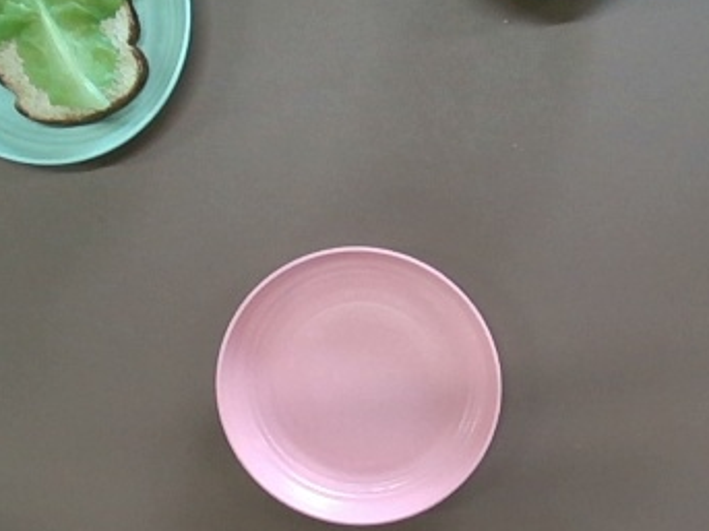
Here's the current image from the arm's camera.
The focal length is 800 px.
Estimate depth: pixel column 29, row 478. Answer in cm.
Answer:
I'd say 60.8 cm.
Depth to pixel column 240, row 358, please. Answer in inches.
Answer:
I'd estimate 22.5 in.
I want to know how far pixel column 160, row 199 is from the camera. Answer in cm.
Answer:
Depth: 58.4 cm.
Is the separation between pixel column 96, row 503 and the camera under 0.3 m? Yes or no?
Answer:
no
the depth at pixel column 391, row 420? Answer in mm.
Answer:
Roughly 577 mm from the viewpoint.
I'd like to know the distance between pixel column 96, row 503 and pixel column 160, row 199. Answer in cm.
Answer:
About 23.2 cm apart.
